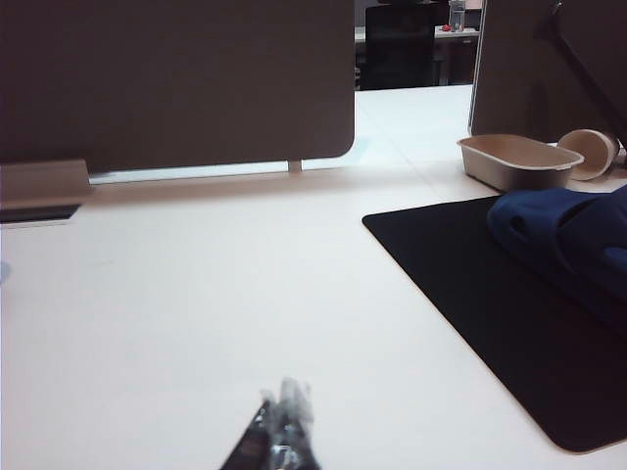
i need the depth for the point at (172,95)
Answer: 68.2 centimeters
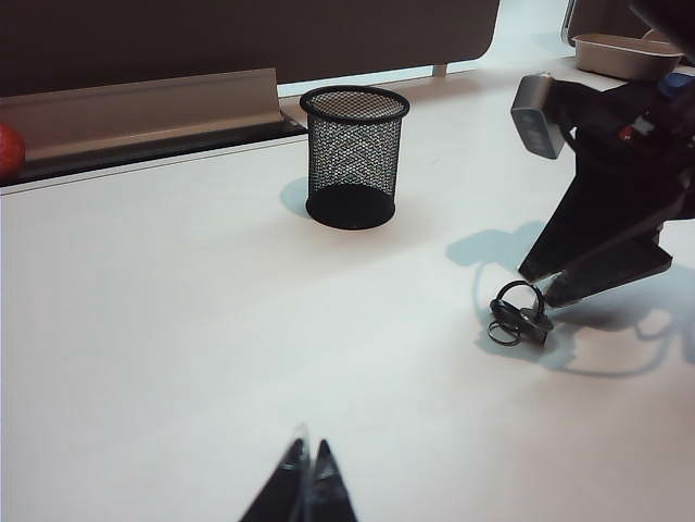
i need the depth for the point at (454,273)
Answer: 38.2 centimeters
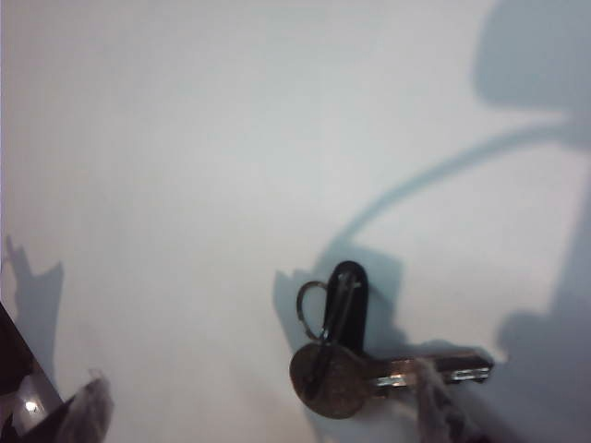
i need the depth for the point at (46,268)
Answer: 33.1 centimeters
